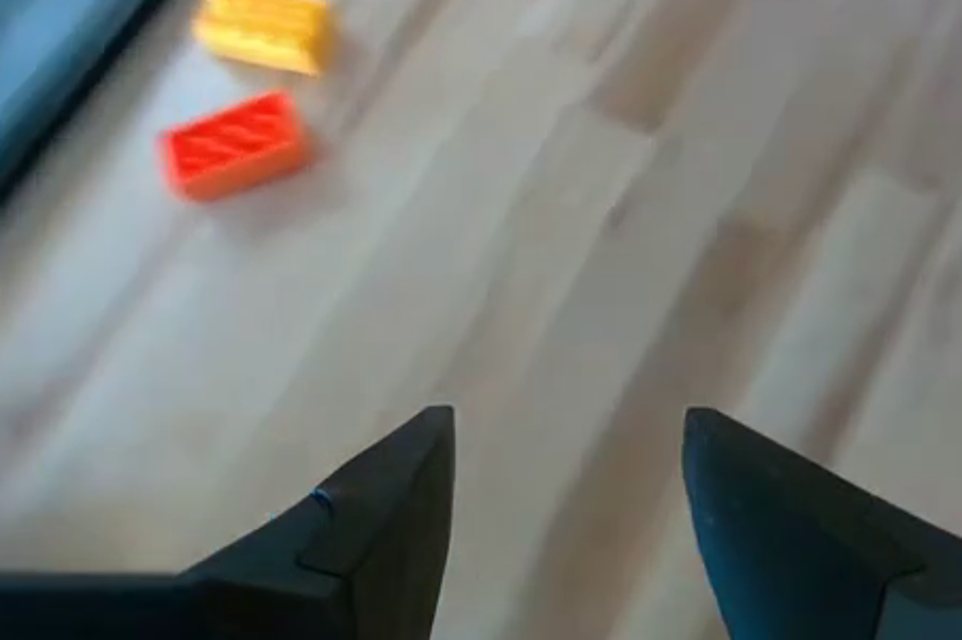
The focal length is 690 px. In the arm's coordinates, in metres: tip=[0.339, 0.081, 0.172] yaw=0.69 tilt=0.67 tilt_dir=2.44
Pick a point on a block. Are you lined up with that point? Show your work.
Block: pixel (237, 147)
Going straight down, the gripper lands at: (605, 504)
Gap right in the image: about -0.169 m
Gap up in the image: about 0.165 m
Image right, in the arm's axes = (cos(yaw), sin(yaw)) = (cos(0.69), sin(0.69)) = (0.771, 0.637)
Image up, in the arm's axes = (-sin(yaw), cos(yaw)) = (-0.637, 0.771)
Move = gap right * image right + gap up * image up = -0.169 * (0.771, 0.637) + 0.165 * (-0.637, 0.771) = (-0.235, 0.020) m
New position = tip + move = (0.339, 0.081) + (-0.235, 0.020) = (0.104, 0.101) m
Distance to move = sqrt((-0.235)^2 + 0.020^2) = 0.236 m
Lined up (within 0.02 m)? 0.236 >= 0.02, so no
